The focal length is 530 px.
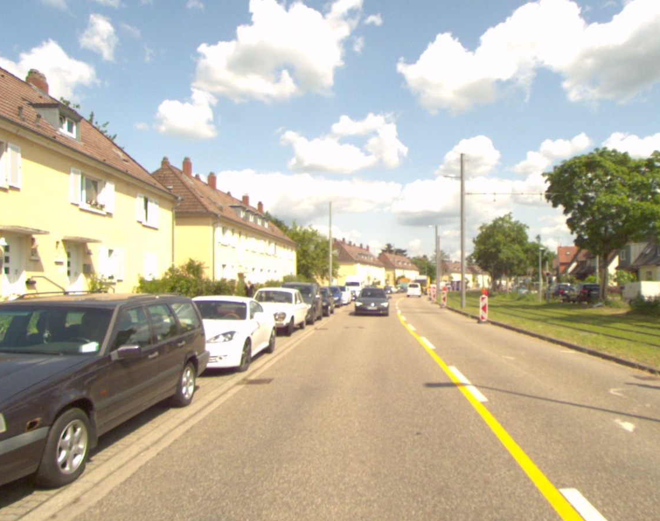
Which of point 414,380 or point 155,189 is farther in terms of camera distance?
point 155,189

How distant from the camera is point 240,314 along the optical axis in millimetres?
11411

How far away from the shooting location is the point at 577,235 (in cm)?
3564

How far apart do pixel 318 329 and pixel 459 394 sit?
1165 centimetres

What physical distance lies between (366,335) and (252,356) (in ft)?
24.9

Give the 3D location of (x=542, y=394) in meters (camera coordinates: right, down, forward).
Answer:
(3.68, 2.31, 8.74)

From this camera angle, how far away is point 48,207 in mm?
19636

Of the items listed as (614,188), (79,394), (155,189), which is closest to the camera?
(79,394)

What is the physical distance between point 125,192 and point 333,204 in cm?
3607

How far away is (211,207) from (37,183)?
68.9ft

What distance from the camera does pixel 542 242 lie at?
49967 millimetres

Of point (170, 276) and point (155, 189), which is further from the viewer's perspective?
point (170, 276)

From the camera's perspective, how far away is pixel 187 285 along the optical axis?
25682 millimetres

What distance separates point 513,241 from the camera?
222 ft

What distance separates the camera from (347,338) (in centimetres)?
1669

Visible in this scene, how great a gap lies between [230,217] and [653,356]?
33.7 metres

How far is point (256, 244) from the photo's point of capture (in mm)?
48822

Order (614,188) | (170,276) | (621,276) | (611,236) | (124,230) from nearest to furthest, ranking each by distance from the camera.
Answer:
(124,230) < (170,276) < (614,188) < (611,236) < (621,276)

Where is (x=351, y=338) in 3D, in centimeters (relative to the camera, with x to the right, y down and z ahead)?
(76, 248, 1667)

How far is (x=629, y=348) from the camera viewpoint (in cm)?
1582

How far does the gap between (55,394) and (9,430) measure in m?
0.56

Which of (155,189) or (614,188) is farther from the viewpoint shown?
(614,188)

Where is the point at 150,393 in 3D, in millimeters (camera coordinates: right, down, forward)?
(-1878, 1434, 5817)
